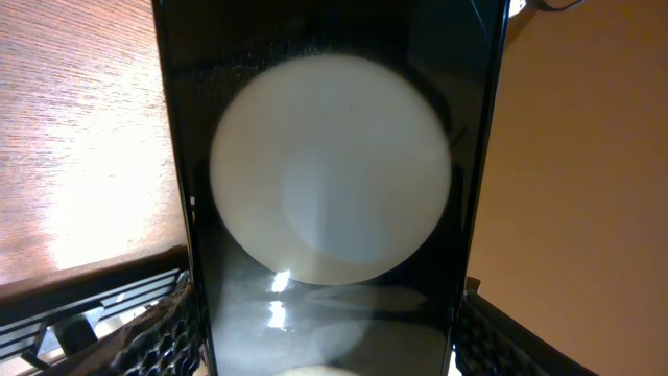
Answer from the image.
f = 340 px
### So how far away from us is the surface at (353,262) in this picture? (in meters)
roughly 0.090 meters

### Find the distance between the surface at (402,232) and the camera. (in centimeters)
roughly 8.7 centimeters

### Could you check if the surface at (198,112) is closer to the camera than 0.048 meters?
no

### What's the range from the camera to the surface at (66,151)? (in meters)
roughly 0.217 meters

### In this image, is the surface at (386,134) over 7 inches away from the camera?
no

